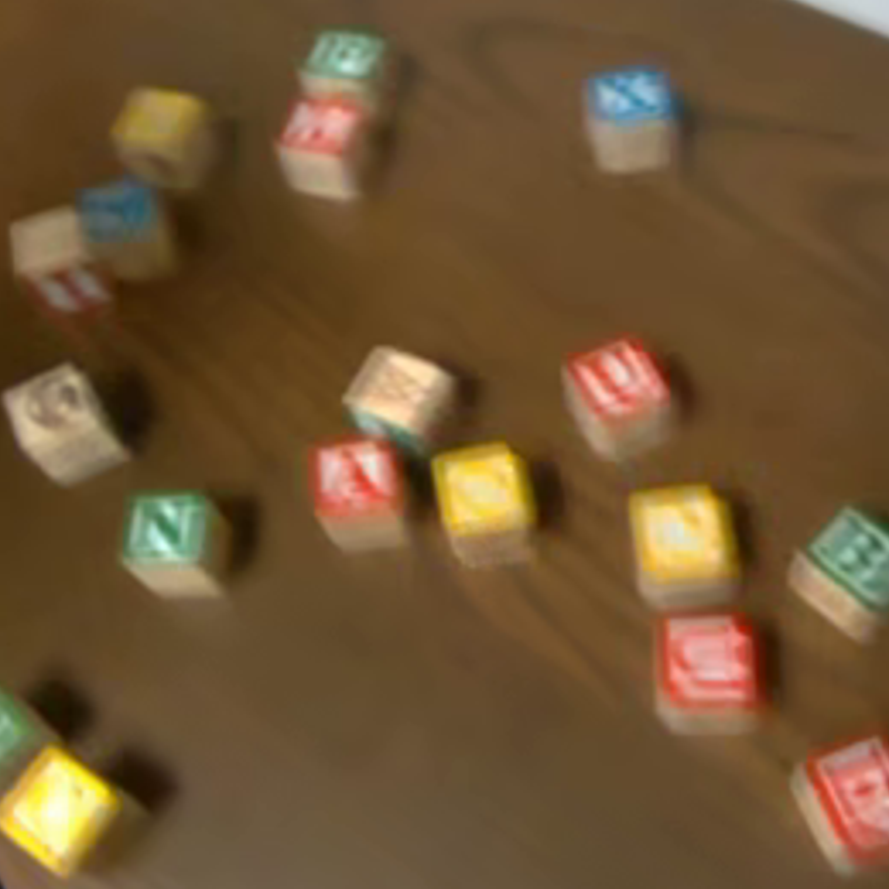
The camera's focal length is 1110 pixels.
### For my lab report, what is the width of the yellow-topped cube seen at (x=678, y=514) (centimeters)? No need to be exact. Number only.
3

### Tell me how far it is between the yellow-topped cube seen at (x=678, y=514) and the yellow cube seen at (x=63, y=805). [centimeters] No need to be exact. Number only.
23

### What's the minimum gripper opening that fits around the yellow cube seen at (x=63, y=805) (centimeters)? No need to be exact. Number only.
3

